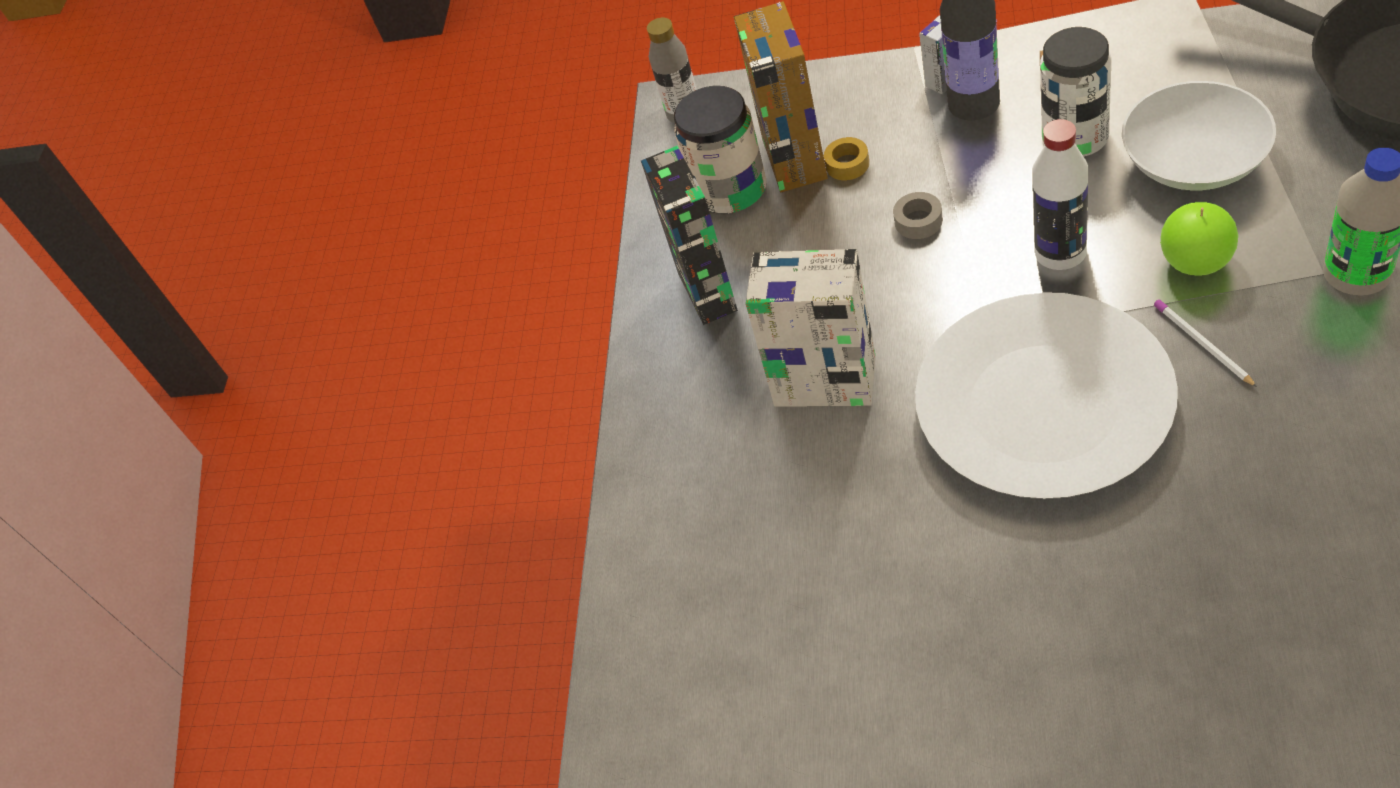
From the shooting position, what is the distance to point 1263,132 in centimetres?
147.5

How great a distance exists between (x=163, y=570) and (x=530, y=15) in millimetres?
1494

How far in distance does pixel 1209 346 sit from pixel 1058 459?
0.629 feet

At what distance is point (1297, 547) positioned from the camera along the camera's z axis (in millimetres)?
1223

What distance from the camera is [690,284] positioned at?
1.463 metres

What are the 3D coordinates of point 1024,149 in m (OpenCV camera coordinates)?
(0.364, -0.274, 1.572)

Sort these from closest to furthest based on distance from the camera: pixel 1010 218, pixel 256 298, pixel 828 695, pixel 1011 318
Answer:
pixel 828 695
pixel 1011 318
pixel 1010 218
pixel 256 298

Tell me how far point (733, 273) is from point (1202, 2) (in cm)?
160.2

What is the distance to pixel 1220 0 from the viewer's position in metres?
2.692

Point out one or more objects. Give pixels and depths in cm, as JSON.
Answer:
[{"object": "bottle", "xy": [1366, 227], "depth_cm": 129.3}, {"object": "plate", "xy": [1046, 395], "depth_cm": 136.6}]

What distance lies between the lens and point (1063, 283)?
4.750ft

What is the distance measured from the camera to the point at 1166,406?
1310mm

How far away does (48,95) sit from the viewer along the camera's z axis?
10.921 ft

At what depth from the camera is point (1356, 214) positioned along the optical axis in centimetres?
129.0

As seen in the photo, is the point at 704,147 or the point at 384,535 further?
the point at 384,535

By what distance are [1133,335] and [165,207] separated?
2.275m

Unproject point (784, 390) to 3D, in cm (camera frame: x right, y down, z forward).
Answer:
(8.5, -0.4, 140.6)

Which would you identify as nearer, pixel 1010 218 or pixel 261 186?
pixel 1010 218
